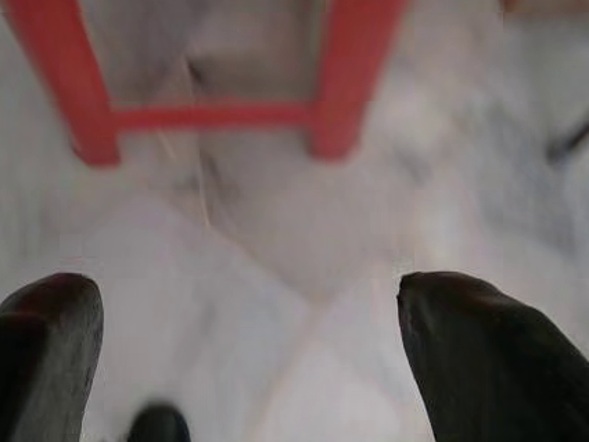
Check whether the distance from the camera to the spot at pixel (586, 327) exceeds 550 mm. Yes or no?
yes
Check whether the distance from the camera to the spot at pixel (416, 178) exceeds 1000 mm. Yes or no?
no
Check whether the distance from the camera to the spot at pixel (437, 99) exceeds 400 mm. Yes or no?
yes
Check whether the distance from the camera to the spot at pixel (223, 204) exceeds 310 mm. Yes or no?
yes
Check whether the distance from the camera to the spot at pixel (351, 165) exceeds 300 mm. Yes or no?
yes
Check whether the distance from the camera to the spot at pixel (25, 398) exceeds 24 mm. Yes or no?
yes
